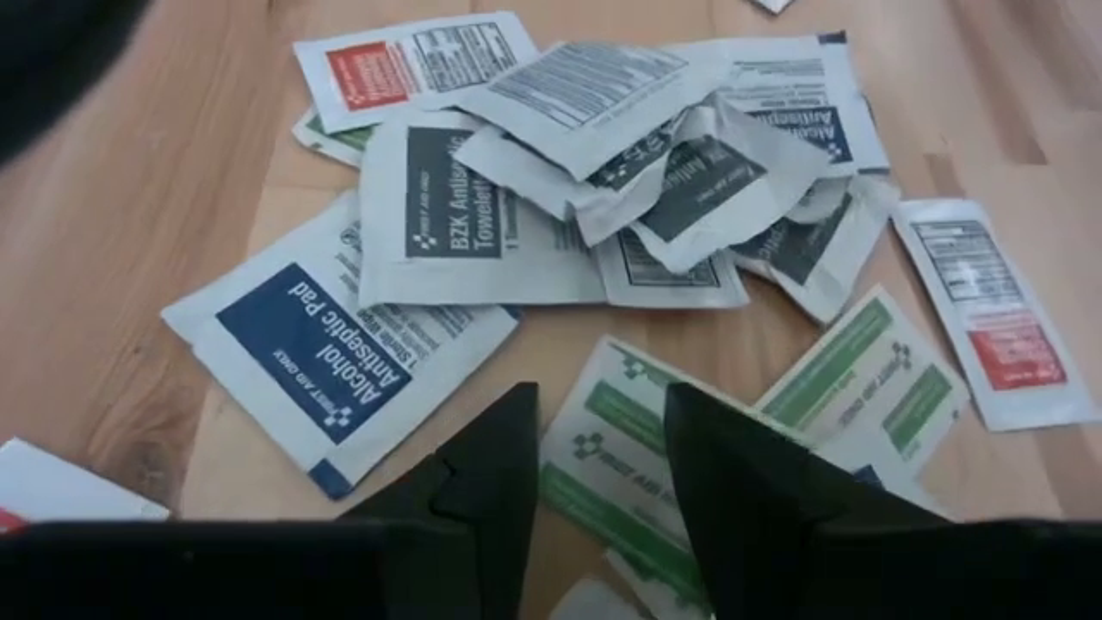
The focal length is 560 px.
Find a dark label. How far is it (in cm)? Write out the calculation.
Position in the image: (453, 200)
Opposite edges: (407, 192), (501, 192)
Span in pixels = 501 - 407 = 94 px
Physical span ≈ 2.1 cm
Distance = focal length × physical span / span in pixels = 560 × 2.1 / 94 = 12.5 cm
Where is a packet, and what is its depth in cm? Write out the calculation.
Position in the image: (1023, 376)
Opposite edges: (934, 201), (1046, 425)
Span in pixels = √((1046 - 934)² + (425 - 201)²) = 250 px
Physical span ≈ 6.3 cm
Distance = focal length × physical span / span in pixels = 560 × 6.3 / 250 = 14.1 cm
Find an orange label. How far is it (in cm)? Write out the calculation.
Position in the image: (365, 71)
Opposite edges: (340, 85), (394, 67)
Span in pixels = √((394 - 340)² + (85 - 67)²) = 57 px
Physical span ≈ 1.4 cm
Distance = focal length × physical span / span in pixels = 560 × 1.4 / 57 = 13.8 cm
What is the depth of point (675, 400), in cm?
10.0
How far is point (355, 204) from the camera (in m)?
0.12
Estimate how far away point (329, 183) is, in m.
0.13
